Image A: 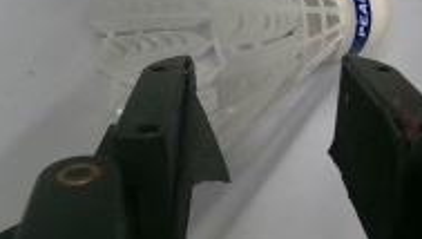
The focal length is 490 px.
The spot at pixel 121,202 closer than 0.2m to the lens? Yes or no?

yes

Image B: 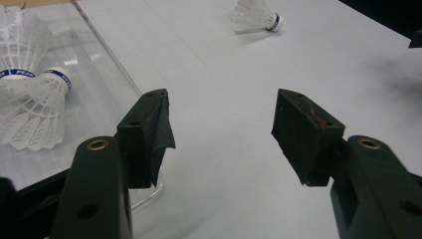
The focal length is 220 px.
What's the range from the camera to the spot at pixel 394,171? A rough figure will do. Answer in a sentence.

That's 0.06m.

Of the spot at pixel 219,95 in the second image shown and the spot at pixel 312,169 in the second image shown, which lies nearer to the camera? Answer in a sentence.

The nearer one is the spot at pixel 312,169 in the second image shown.

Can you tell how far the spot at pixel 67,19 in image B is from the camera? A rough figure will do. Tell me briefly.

Maybe 0.30m.

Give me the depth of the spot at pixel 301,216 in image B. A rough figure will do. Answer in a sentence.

The spot at pixel 301,216 in image B sits about 0.19m away.

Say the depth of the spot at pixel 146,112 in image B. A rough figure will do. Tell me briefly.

Approximately 0.09m.

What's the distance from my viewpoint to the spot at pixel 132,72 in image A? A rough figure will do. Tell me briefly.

Depth: 0.13m.

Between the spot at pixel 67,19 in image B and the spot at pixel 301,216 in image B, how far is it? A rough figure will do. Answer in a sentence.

The distance is about 0.38m.

